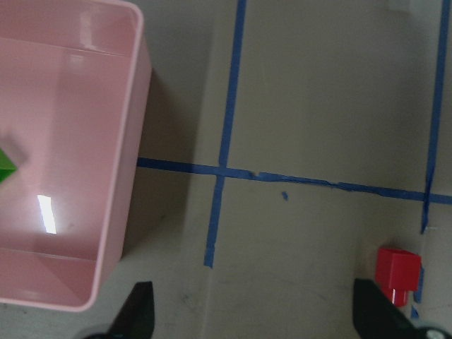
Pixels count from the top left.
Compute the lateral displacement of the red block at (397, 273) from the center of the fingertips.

Just about 163mm to the right.

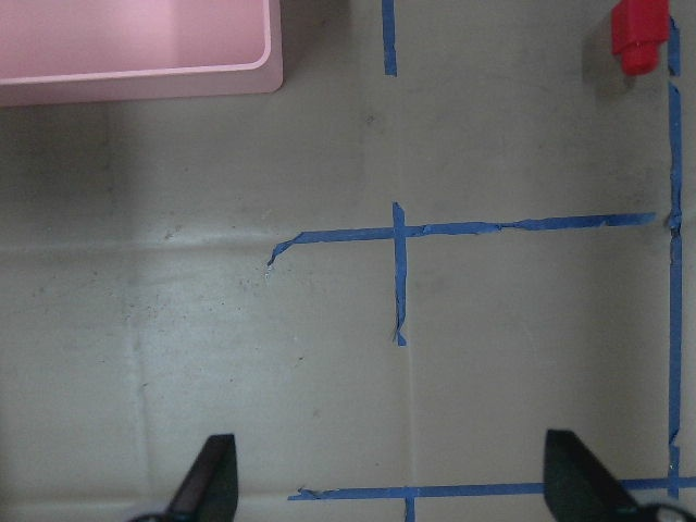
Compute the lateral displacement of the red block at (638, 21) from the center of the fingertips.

Just about 213mm to the right.

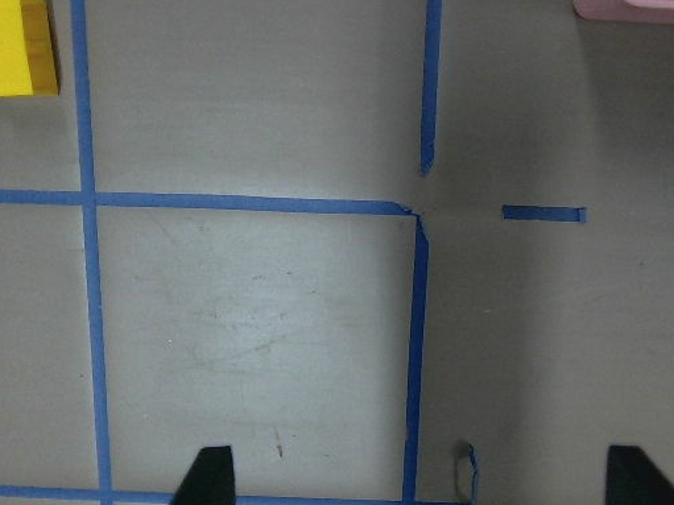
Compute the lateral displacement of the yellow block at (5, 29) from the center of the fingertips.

Just about 250mm to the left.

